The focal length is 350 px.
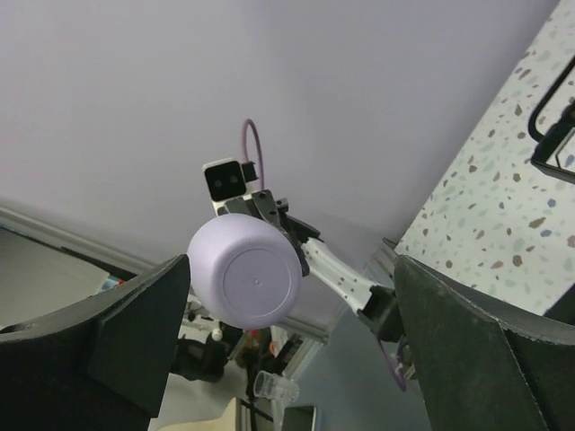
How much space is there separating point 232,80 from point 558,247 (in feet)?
2.055

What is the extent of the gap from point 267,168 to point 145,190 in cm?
26.3

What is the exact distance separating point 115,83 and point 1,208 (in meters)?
0.338

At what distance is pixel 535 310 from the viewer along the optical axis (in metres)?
0.497

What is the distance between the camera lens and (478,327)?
0.266ft

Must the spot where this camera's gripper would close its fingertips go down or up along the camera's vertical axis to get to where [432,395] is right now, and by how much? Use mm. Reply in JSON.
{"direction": "down", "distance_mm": 36}

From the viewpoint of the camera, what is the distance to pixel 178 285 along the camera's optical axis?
13.3 centimetres

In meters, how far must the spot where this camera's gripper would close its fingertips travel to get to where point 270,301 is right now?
0.056

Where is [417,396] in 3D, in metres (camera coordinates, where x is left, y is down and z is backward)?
(-0.213, 0.304, -0.607)

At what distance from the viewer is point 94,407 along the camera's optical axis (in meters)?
0.078

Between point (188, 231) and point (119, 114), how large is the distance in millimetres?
274

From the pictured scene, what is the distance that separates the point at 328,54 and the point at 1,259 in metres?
3.332

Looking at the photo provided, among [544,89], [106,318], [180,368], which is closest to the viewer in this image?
[106,318]

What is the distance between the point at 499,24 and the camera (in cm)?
74.4

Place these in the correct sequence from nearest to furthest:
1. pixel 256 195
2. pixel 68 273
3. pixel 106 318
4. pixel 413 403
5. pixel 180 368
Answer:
pixel 106 318
pixel 256 195
pixel 413 403
pixel 180 368
pixel 68 273

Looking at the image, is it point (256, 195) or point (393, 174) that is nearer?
point (256, 195)

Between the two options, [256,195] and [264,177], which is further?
[264,177]

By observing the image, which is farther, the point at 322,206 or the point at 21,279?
the point at 21,279

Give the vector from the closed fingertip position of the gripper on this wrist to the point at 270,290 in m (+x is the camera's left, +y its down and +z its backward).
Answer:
(0.012, 0.021, -0.048)

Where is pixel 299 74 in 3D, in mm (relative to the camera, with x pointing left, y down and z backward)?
(-10, -296, -714)

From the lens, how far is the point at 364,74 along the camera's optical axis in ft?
2.413

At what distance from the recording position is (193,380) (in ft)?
8.793

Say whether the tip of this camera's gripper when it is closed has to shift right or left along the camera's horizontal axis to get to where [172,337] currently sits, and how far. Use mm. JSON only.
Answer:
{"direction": "left", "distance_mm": 43}

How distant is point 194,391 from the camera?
2644 mm

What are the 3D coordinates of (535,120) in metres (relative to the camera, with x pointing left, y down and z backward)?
(-0.206, -0.086, -0.299)

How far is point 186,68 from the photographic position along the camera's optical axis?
676mm

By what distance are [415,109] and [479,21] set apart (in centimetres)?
21.4
